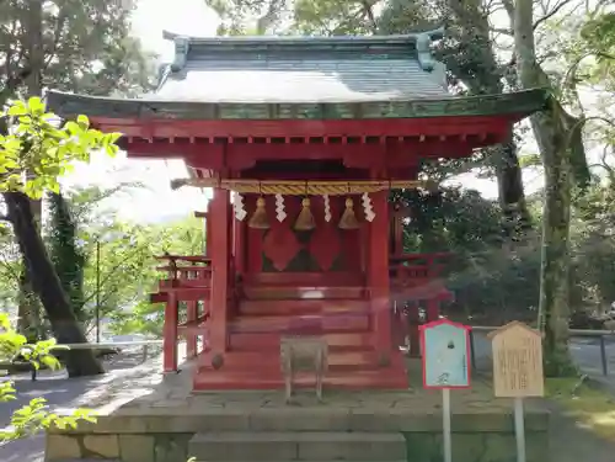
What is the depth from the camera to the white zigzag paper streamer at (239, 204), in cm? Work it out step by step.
Edge pixels: (236, 191), (241, 221)
Actual size across the line of sight ≈ 35.9 cm
Apparent size = √((241 − 236)² + (221 − 191)²) = 30 px
Focal length ≈ 550 px
Distance from the camera = focal length × actual size / apparent size = 550 × 35.9 / 30 = 658.2 cm
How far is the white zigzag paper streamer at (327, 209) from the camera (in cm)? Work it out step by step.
Edge pixels: (326, 194), (328, 222)
Actual size across the line of sight ≈ 35.2 cm
Apparent size = √((328 − 326)² + (222 − 194)²) = 28 px
Distance from the camera = focal length × actual size / apparent size = 550 × 35.2 / 28 = 691.4 cm
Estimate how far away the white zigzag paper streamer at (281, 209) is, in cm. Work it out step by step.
Edge pixels: (279, 193), (282, 222)
Actual size across the line of sight ≈ 35.9 cm
Apparent size = √((282 − 279)² + (222 − 193)²) = 29 px
Distance from the camera = focal length × actual size / apparent size = 550 × 35.9 / 29 = 680.9 cm
